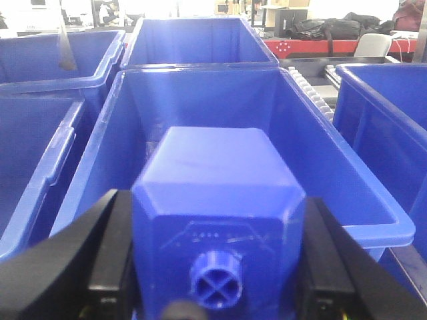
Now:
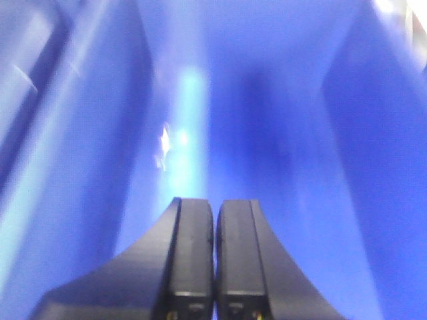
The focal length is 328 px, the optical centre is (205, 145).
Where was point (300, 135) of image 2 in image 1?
hidden
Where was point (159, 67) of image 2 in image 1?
[150, 134]
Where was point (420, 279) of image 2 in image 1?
hidden
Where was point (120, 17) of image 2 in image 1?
[124, 97]
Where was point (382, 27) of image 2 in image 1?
[289, 85]
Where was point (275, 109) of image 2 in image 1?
hidden
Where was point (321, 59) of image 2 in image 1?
[263, 115]
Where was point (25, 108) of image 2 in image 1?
[72, 143]
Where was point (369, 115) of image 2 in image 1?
[293, 138]
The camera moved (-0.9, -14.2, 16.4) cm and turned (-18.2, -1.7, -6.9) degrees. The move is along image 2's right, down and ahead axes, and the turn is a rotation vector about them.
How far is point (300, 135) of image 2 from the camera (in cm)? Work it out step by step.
Match in image 1: hidden, so can't triangulate
Depth ~ 49.2 cm
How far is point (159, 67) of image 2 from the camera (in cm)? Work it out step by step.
Match in image 1: (150, 134)
Lens distortion: small
With the camera's turn undone = (150, 134) rotated by (18.2, 1.7, 6.9) degrees = (165, 19)
Shift in y = 19 - 67 = -48 px
Pixels from centre = 19 - 145 = -126 px
Depth = (focal length * move down - pixels from centre * move ahead) / shift = (328 * (-14.2) - (-126) * 16.4) / (-48) = (-4657.6 - (-2066.4)) / (-48) = -2591.2 / (-48) = 54.0 cm
